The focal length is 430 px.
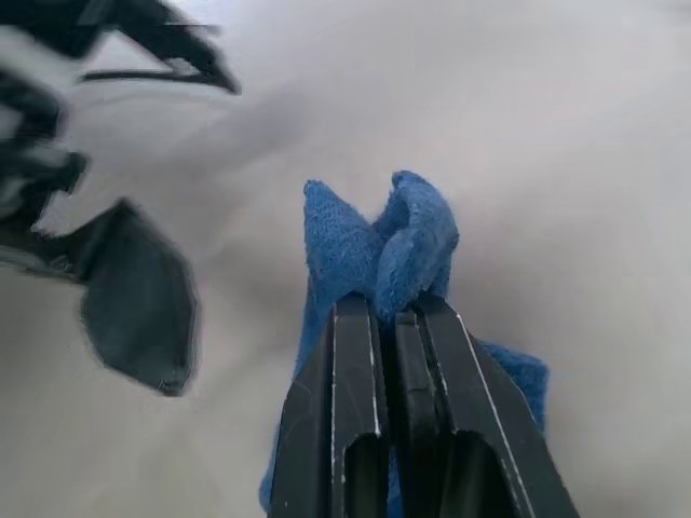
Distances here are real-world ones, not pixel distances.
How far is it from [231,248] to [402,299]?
0.126 metres

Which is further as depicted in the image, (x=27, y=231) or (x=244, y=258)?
(x=244, y=258)

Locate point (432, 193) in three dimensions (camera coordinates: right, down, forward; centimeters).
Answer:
(2.1, -1.5, 9.9)

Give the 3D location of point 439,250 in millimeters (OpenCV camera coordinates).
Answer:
(22, -2, 96)

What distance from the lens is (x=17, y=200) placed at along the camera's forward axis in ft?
0.400

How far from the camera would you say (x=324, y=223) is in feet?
0.350

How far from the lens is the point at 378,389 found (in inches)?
2.44

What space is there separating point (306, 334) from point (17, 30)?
11.5cm

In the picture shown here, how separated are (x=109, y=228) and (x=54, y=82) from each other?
4.5cm

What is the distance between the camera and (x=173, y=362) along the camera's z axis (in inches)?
4.00

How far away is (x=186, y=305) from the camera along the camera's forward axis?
0.112 m

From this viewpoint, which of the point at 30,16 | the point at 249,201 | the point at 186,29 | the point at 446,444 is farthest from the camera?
the point at 249,201

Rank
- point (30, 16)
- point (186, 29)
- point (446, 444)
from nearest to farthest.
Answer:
point (446, 444)
point (30, 16)
point (186, 29)

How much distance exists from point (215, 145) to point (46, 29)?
0.112 m

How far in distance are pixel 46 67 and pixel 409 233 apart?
11.4 cm

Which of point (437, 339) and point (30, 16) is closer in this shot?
point (437, 339)

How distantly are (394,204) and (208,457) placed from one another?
110 mm

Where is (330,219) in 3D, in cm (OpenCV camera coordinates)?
(-0.2, -1.0, 10.7)

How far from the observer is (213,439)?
150 millimetres

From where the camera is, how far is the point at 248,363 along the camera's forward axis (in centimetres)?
15.8

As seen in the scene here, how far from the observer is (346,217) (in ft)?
0.348

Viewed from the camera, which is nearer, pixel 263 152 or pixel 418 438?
pixel 418 438

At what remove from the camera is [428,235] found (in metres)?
0.091
